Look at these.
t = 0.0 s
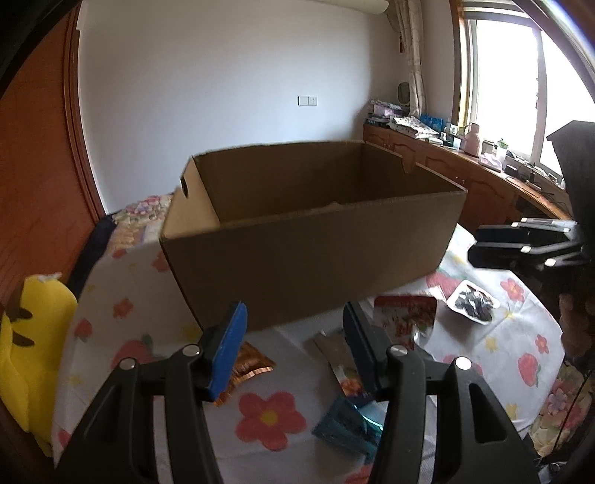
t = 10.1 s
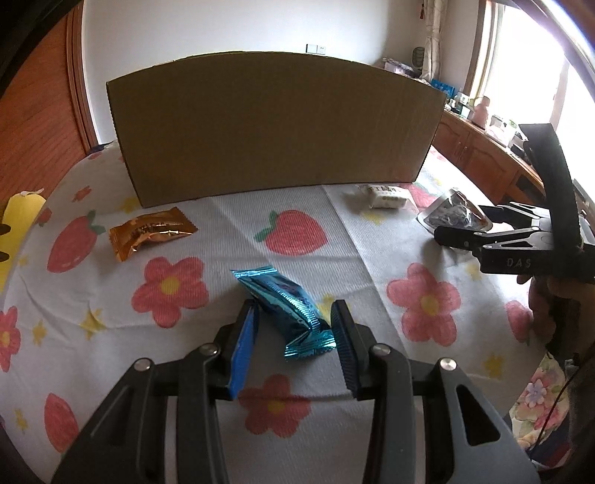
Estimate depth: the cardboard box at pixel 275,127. The camera sees the cardboard box at pixel 275,127 at a depth of 15.4 centimeters.
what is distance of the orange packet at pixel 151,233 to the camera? From the viewpoint of this photo, the orange packet at pixel 151,233 is 13.6 centimeters away.
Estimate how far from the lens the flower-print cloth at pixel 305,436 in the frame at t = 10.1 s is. From where the picture was taken, the flower-print cloth at pixel 305,436 in the frame at t = 10.1 s is about 8.1 centimeters away.
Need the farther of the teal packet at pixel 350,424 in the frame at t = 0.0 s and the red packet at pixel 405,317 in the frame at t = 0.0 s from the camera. Between the teal packet at pixel 350,424 in the frame at t = 0.0 s and the red packet at pixel 405,317 in the frame at t = 0.0 s, the more distant from the lens is the red packet.
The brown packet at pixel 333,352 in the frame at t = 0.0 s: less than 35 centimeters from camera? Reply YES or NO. YES
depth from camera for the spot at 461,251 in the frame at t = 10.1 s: The spot at 461,251 in the frame at t = 10.1 s is at a depth of 17.5 centimeters.
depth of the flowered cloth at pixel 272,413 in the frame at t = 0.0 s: The flowered cloth at pixel 272,413 in the frame at t = 0.0 s has a depth from the camera of 14.3 centimeters.
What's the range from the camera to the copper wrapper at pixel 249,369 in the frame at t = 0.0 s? The photo places the copper wrapper at pixel 249,369 in the frame at t = 0.0 s at a depth of 16.7 centimeters.
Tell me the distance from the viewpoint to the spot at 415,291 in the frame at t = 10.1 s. From where the picture was taken, the spot at 415,291 in the frame at t = 10.1 s is about 14.2 centimeters away.
